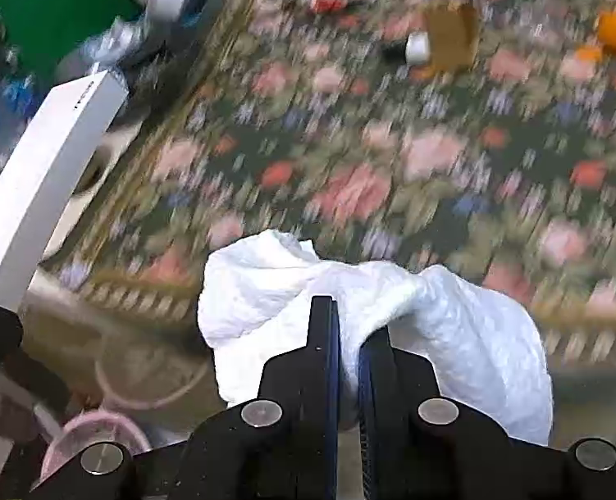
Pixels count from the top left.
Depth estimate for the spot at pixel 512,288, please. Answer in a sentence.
The distance from the camera to the spot at pixel 512,288 comes out to 30.6cm.
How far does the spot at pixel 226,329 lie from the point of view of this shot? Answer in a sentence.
Looking through the camera, the spot at pixel 226,329 is about 14.4cm away.
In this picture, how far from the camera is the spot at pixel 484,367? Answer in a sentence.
The picture puts the spot at pixel 484,367 at a depth of 12.1cm.
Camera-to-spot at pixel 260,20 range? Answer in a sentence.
The spot at pixel 260,20 appears at a camera distance of 63.5cm.
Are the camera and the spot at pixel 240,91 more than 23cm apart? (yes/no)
yes
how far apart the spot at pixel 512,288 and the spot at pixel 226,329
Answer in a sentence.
The Euclidean distance from the spot at pixel 512,288 to the spot at pixel 226,329 measures 22.4cm.
